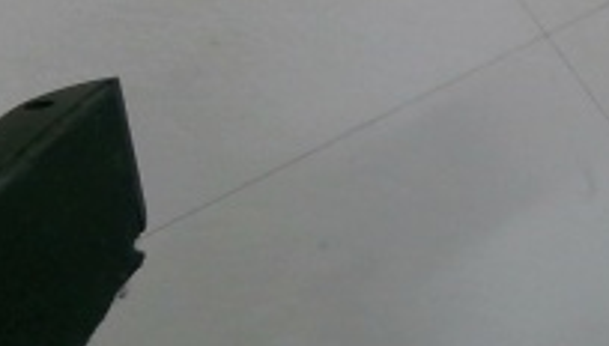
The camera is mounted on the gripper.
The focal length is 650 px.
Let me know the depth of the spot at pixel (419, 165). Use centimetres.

around 18.2 cm

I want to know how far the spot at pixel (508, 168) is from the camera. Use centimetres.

around 18.3 cm

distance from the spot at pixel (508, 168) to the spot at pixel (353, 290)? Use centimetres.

around 5.8 cm

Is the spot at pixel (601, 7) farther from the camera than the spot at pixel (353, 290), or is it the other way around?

the spot at pixel (601, 7)

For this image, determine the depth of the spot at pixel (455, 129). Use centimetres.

around 18.7 cm

